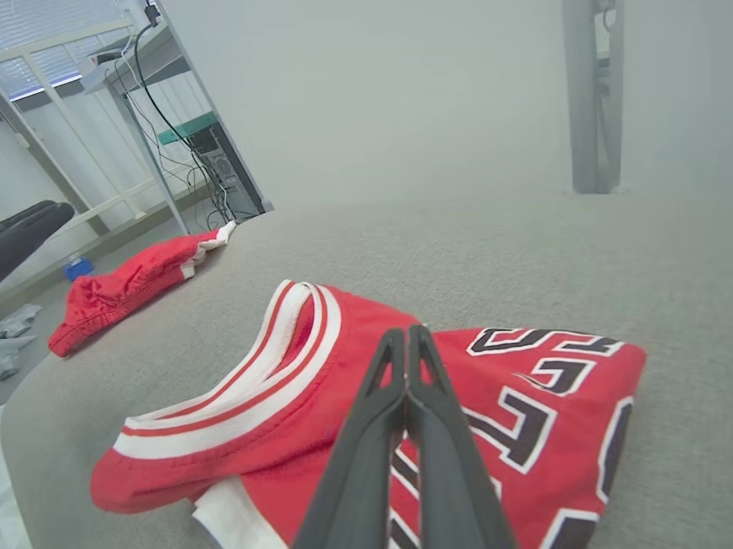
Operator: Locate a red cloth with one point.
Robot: (134, 285)
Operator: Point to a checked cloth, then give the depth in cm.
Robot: I don't see a checked cloth.
